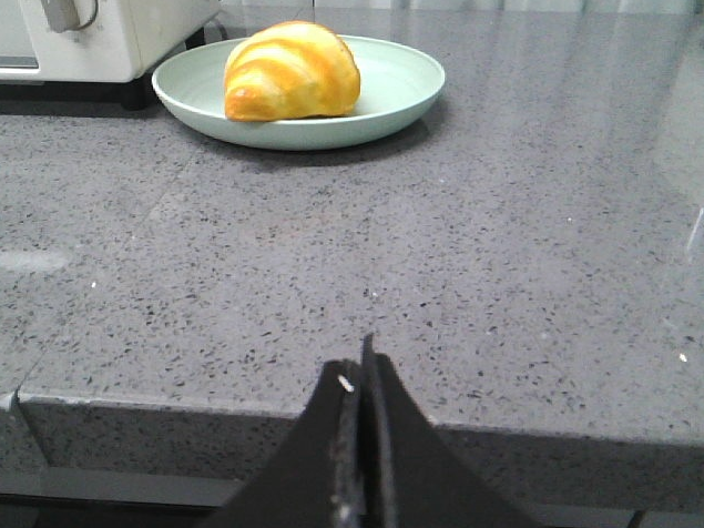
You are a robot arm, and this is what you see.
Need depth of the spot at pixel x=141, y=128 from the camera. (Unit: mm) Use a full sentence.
The estimated depth of the spot at pixel x=141, y=128 from the camera is 359 millimetres.

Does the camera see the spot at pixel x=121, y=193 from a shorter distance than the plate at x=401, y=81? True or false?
true

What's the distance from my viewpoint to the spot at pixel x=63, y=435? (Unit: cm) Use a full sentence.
From the lens, the spot at pixel x=63, y=435 is about 18.6 centimetres away.

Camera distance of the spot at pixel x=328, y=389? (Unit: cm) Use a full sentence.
Relative to the camera, the spot at pixel x=328, y=389 sits at a depth of 9.8 centimetres.

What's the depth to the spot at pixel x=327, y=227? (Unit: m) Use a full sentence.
From the lens, the spot at pixel x=327, y=227 is about 0.263 metres away.

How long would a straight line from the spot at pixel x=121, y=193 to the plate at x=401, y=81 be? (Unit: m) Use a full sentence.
As the crow flies, the spot at pixel x=121, y=193 to the plate at x=401, y=81 is 0.220 metres.

